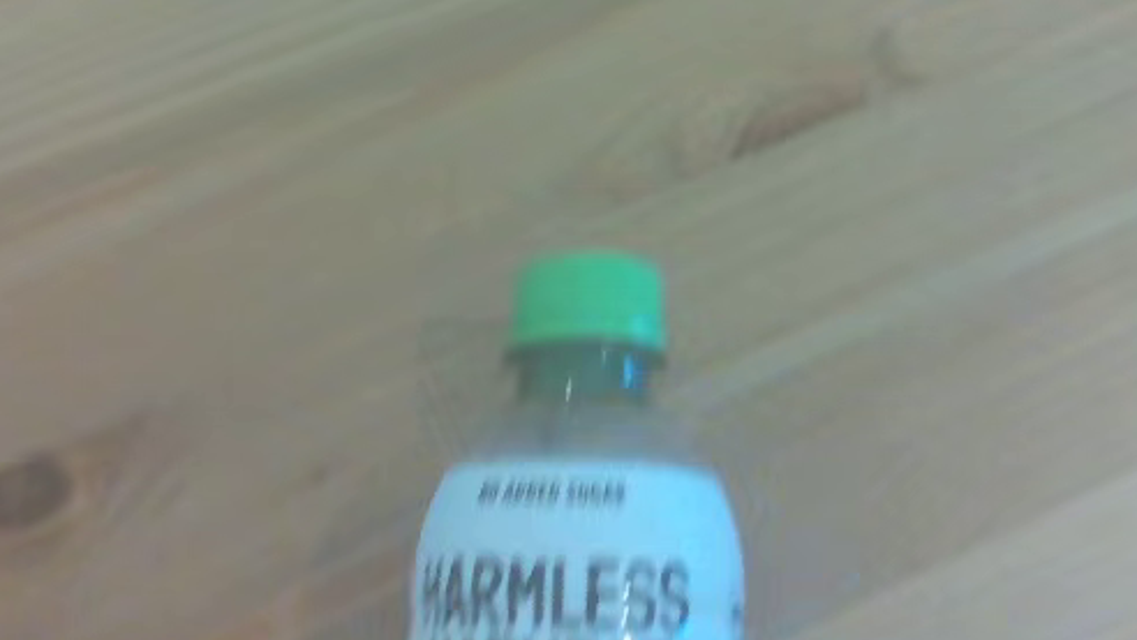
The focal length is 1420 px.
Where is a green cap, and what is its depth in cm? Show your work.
Location: (581, 292)
Opposite edges: (515, 297), (660, 302)
Apparent size = √((660 − 515)² + (302 − 297)²) = 145 px
Actual size ≈ 2.7 cm
Depth = focal length × actual size ÷ apparent size = 1420 × 2.7 ÷ 145 = 26.4 cm
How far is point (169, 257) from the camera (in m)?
0.309
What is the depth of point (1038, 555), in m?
0.285
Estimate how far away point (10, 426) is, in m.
0.297
